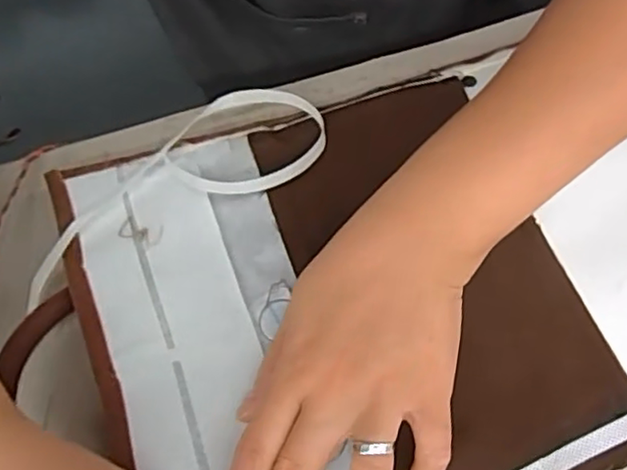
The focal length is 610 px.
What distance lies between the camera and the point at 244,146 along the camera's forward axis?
0.346 metres

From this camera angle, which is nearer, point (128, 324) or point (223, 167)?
point (128, 324)

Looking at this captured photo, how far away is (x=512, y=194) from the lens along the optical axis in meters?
0.228

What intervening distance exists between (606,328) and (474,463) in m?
0.089

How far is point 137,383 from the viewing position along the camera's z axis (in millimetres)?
291

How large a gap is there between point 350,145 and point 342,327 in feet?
0.416

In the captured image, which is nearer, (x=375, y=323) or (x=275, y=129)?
(x=375, y=323)

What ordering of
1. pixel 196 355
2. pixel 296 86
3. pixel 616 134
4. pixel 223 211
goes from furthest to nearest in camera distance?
pixel 296 86 > pixel 223 211 > pixel 196 355 > pixel 616 134

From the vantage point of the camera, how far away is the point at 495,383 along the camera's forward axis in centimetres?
26.4

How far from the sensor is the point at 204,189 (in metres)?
0.329

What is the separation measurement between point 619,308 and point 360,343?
13.1 centimetres

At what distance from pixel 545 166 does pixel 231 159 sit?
0.572 feet

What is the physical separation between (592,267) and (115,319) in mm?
227

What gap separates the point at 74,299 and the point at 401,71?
214 millimetres

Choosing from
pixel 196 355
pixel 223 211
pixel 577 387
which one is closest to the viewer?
pixel 577 387

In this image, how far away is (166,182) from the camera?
0.338 meters

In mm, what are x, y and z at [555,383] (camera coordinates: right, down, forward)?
(109, 67, 256)

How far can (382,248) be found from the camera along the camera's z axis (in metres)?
0.241

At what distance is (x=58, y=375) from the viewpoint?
31.6cm

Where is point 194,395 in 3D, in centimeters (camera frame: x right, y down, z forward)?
(-5.0, 7.2, 28.4)

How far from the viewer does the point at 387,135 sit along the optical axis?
1.109 feet

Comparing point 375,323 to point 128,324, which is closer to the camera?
point 375,323

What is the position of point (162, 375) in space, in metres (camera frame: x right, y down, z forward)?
(-0.064, 0.064, 0.292)
